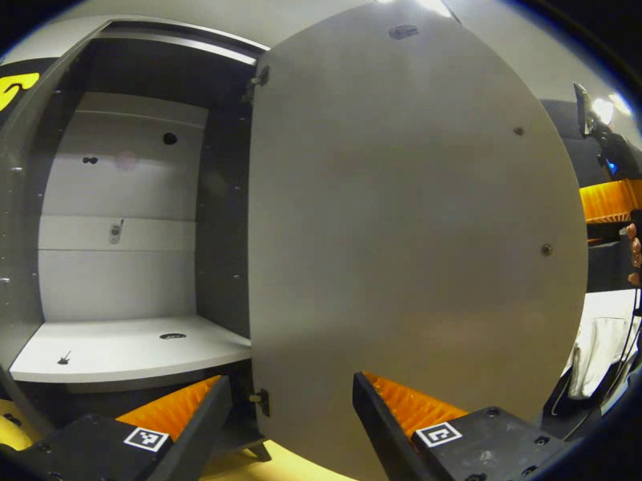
1. Answer this for the image: the shelf at [128, 350] closer to the camera than the back panel at [120, 206]?
yes
2. What's the range from the camera to the point at [221, 191]?
44.6 cm.
3. Find the difference in distance from the camera, the point at [86, 321] versus the point at [335, 246].
8.1 cm more distance.
4. how far apart the shelf at [128, 350] and the back panel at [120, 206]
They're about 35.5 cm apart.
5. How far from the camera would you say the point at [279, 389] is?
Roughly 29.4 cm.
6. The point at [335, 246] and the point at [493, 279]: distance?
Somewhere around 15.1 cm.
7. Can you tell how far the point at [162, 239] is from the camera?
I'd estimate 48.9 cm.
8. What is the distance between the camera and the point at [301, 308]?
Roughly 27.7 cm from the viewpoint.
